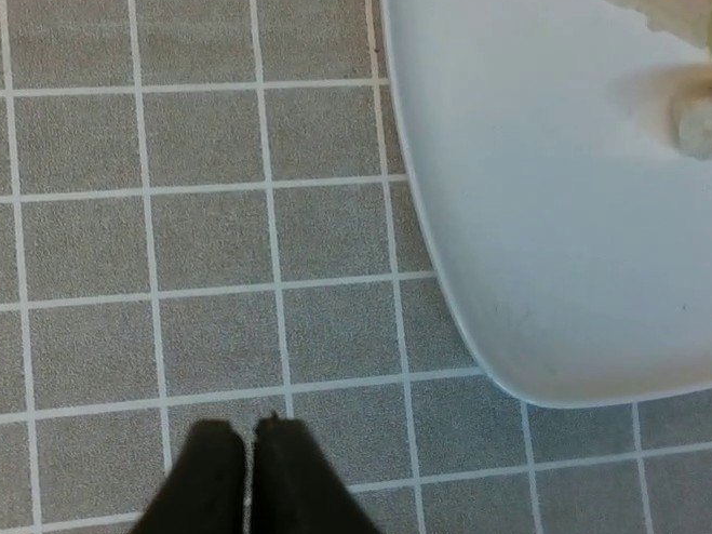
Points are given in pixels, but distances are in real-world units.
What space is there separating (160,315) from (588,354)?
171 mm

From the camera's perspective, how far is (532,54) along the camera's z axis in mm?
411

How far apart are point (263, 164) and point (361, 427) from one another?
108 mm

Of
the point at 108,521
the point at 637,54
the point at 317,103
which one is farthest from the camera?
the point at 637,54

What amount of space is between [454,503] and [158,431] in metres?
0.120

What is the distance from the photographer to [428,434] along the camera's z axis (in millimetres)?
388

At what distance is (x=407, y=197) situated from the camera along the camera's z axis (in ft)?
1.287

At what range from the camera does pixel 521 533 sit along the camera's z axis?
0.398 m

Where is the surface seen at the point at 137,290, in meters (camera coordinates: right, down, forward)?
(-0.080, 0.009, 0.353)

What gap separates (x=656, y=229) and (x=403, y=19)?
137mm

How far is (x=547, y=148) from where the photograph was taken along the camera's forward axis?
0.410 meters

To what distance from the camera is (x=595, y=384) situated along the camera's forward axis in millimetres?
397

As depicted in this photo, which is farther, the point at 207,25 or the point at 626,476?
the point at 626,476

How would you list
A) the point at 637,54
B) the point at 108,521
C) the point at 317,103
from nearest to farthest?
the point at 108,521 → the point at 317,103 → the point at 637,54

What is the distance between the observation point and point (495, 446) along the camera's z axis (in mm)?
397

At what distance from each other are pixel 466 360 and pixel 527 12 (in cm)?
14.5

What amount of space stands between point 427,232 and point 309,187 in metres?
0.049

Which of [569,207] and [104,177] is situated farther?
[569,207]

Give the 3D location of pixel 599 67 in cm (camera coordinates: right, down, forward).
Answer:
(10.0, -8.3, 42.1)

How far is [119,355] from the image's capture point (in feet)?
1.143

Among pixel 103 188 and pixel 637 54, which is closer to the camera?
pixel 103 188

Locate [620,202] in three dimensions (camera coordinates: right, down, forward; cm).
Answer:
(10.7, -2.7, 41.9)

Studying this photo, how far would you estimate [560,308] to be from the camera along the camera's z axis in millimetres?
404
